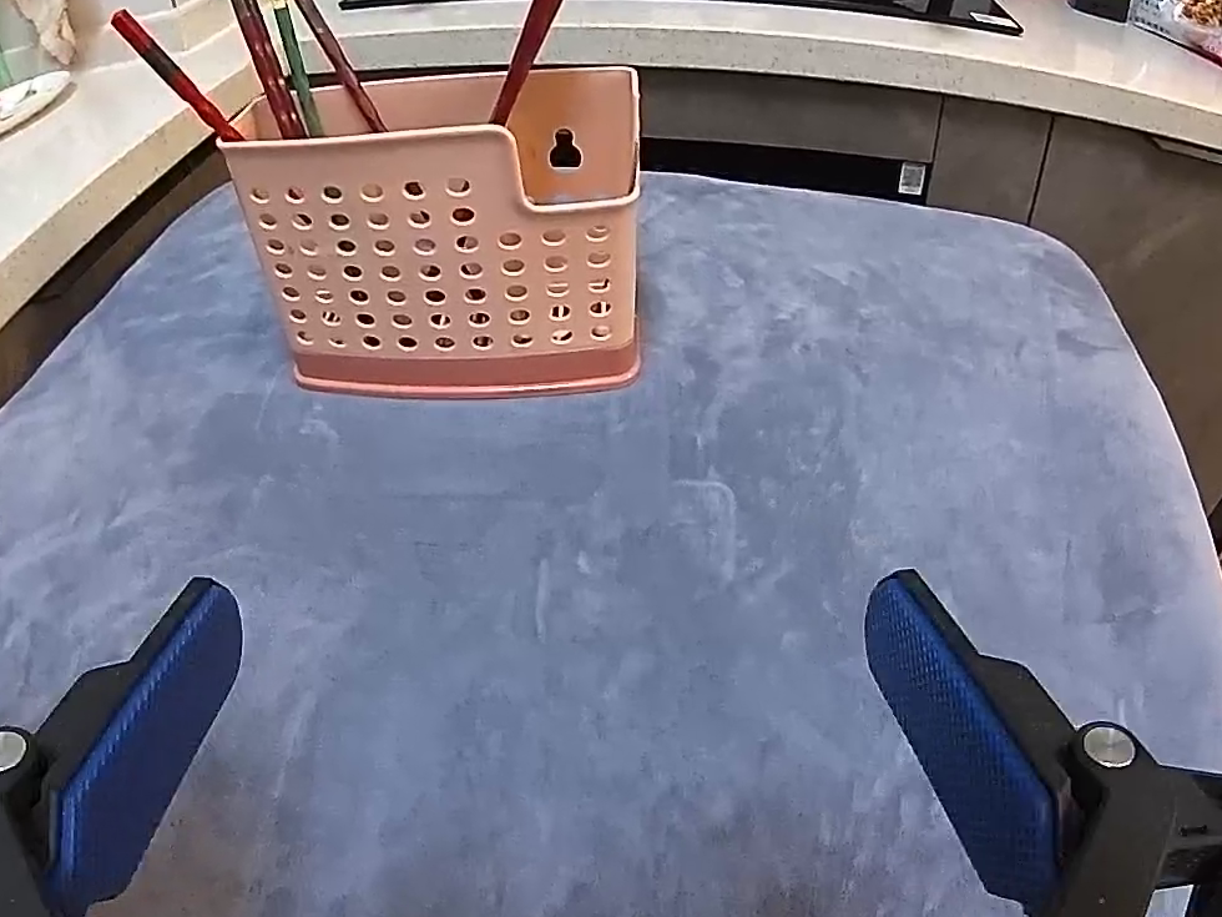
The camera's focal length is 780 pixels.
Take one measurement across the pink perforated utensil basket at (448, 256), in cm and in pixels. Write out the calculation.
Actual span ≈ 16.0 cm
Edge pixels: (428, 76), (442, 396)
Apparent span = √((442 - 428)² + (396 - 76)²) = 320 px
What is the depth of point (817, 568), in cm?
30.3
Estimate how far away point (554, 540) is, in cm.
32.4
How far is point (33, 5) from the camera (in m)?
0.718
